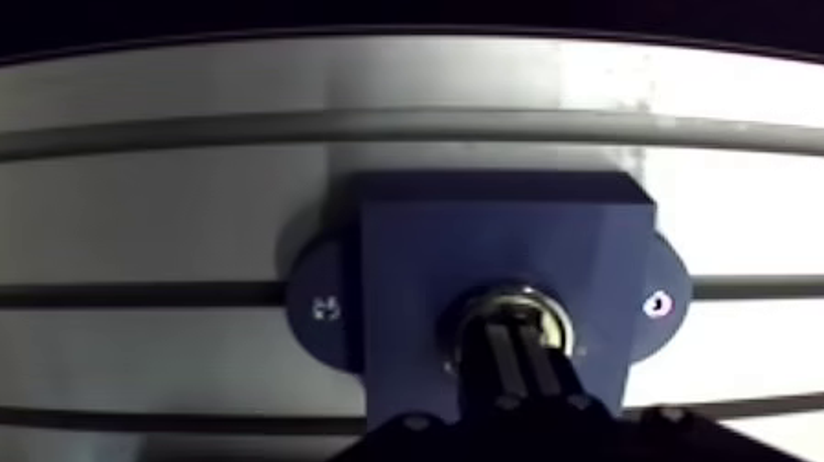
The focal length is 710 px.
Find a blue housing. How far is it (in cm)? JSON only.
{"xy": [400, 246], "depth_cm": 17.3}
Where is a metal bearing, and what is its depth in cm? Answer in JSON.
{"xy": [514, 297], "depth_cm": 17.5}
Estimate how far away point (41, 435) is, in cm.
23.5
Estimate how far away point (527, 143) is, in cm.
18.5
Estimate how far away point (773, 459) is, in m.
0.113
